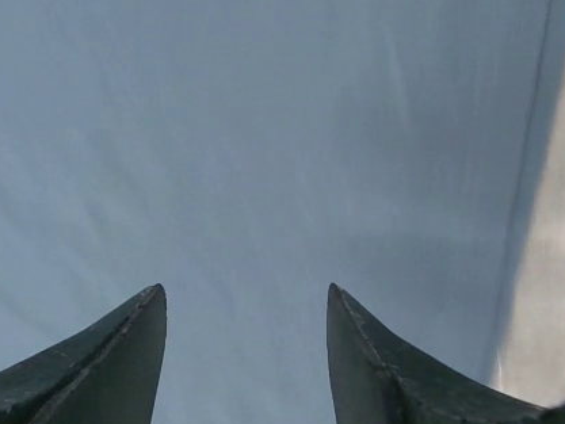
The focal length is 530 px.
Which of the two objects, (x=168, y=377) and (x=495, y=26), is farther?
(x=168, y=377)

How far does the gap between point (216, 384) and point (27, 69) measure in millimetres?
188

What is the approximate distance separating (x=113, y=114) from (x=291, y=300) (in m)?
0.125

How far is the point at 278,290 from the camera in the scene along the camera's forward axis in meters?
0.260

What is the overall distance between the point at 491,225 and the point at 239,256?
115mm

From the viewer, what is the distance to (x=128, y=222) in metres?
0.270

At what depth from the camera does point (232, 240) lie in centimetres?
25.9

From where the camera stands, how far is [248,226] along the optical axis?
0.836ft

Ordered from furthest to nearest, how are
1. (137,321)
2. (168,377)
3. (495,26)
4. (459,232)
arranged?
(168,377)
(459,232)
(495,26)
(137,321)

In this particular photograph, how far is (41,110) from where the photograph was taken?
26.4cm

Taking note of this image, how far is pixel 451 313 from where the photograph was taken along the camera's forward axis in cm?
24.2

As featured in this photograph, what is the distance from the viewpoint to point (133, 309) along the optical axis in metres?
0.122

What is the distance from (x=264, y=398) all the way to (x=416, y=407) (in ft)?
0.730

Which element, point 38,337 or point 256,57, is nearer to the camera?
point 256,57

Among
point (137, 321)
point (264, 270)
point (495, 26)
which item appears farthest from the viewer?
point (264, 270)

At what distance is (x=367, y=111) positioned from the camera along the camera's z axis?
0.751 ft

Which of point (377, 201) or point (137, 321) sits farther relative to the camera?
point (377, 201)

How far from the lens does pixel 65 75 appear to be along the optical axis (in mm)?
257

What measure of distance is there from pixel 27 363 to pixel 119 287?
0.648 ft

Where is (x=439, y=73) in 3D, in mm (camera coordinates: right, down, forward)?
(63, -56, 219)

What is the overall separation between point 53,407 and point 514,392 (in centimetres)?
23.0

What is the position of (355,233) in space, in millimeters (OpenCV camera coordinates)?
(33, 10, 244)

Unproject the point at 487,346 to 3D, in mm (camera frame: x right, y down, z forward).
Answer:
(93, 61, 243)
